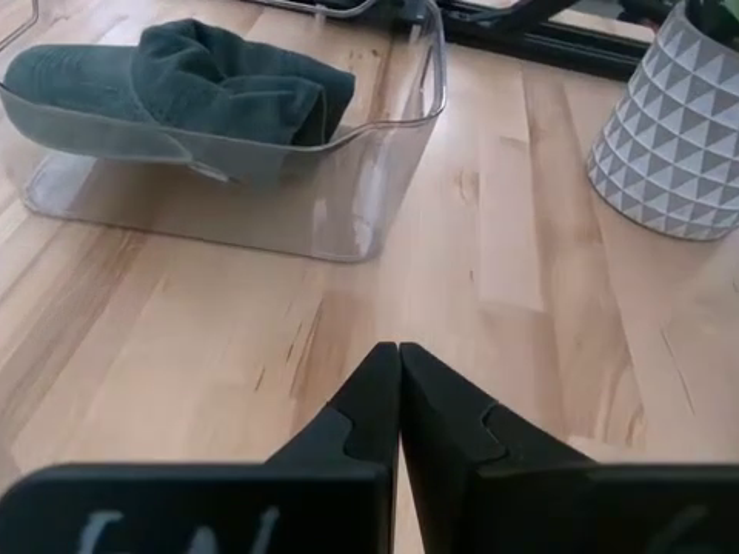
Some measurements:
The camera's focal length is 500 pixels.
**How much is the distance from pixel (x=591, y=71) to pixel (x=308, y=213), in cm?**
41.7

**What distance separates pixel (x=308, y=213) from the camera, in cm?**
29.0

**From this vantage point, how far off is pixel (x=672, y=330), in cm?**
31.3

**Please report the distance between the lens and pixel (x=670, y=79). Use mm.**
326

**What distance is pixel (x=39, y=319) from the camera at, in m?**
0.242

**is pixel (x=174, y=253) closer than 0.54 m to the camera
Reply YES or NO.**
YES

